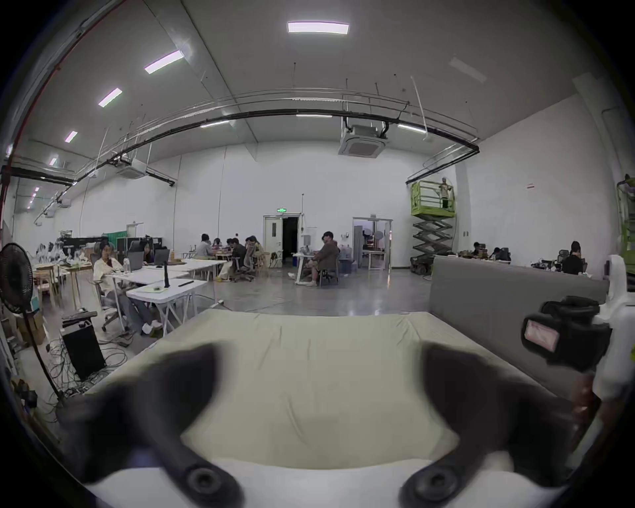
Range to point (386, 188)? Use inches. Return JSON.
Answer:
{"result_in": 282.5}
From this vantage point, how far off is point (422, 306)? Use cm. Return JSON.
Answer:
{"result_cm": 298.5}
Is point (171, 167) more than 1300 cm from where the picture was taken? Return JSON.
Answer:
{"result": false}
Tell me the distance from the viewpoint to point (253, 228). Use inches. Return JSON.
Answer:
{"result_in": 279.1}
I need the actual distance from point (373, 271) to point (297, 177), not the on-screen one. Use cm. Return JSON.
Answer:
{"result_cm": 471.0}
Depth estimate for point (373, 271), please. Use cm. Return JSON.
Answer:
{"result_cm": 704.4}
